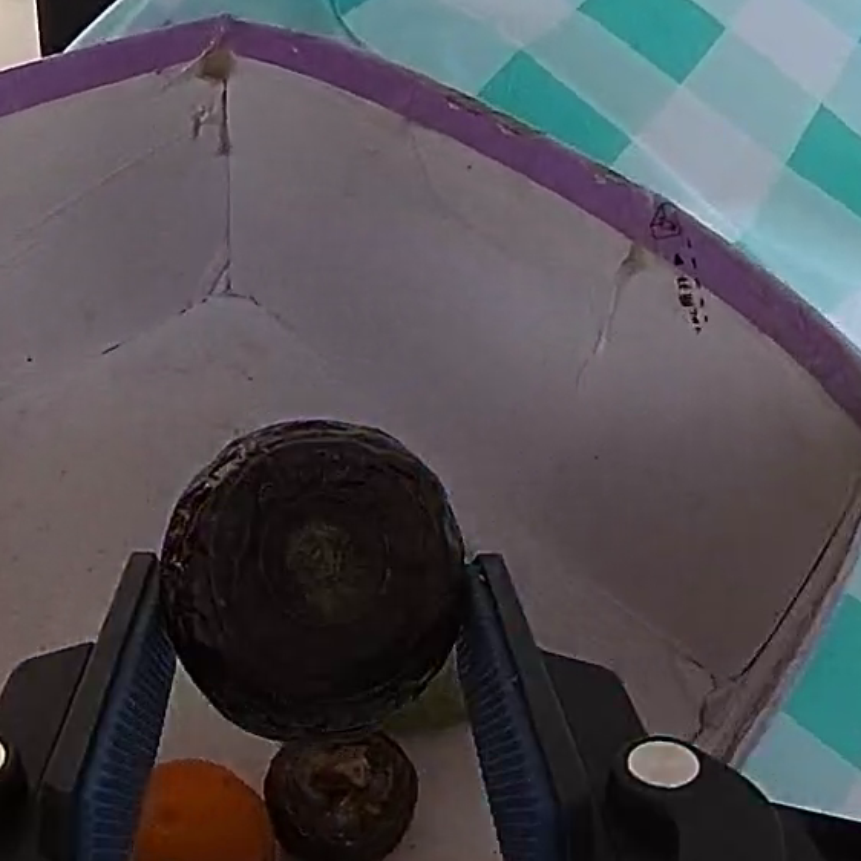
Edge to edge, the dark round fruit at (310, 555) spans 3.8 centimeters.
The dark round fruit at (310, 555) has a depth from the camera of 11.6 centimeters.
